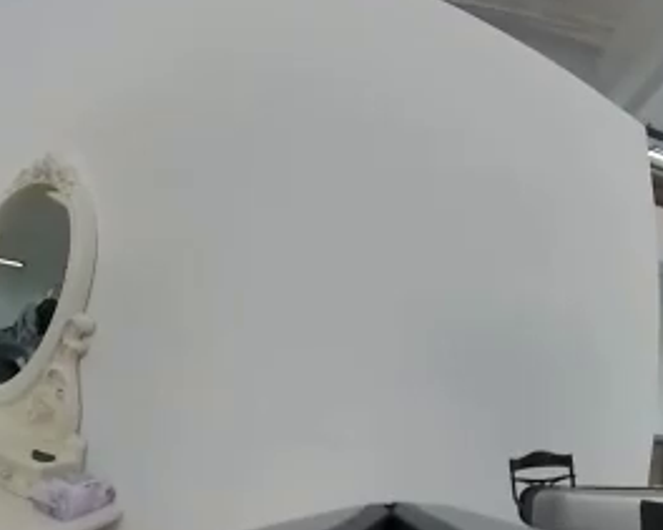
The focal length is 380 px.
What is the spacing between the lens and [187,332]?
84.9 centimetres

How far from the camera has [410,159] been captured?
36.56 inches

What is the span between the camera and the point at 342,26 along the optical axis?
43.67 inches

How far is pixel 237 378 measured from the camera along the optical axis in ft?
2.631

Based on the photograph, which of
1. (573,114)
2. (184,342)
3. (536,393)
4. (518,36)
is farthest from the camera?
(518,36)

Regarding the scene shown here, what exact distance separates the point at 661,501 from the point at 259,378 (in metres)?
0.764

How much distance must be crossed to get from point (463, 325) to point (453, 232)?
0.220 m

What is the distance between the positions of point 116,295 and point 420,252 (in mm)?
742

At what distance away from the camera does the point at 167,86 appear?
1.100m

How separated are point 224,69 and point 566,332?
1.172 m

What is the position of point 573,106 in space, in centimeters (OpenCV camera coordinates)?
(68.1, -48.7, 95.0)

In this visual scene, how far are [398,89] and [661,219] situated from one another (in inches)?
102.61

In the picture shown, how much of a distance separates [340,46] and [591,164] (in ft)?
2.578

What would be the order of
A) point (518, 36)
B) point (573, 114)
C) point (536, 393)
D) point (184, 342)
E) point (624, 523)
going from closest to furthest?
point (624, 523) → point (536, 393) → point (184, 342) → point (573, 114) → point (518, 36)

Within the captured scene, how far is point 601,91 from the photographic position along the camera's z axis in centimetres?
427.6

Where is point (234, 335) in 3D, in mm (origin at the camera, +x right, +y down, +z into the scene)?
(-217, 152, 833)

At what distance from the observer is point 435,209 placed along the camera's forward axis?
0.876 meters

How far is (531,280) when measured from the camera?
795mm

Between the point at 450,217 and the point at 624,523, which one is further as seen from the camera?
the point at 450,217

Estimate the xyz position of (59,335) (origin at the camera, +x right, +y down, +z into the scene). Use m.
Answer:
(-0.670, 0.149, 0.839)

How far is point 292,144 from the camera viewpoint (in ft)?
3.206

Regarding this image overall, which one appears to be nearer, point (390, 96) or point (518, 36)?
point (390, 96)

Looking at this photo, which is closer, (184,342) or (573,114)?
(184,342)
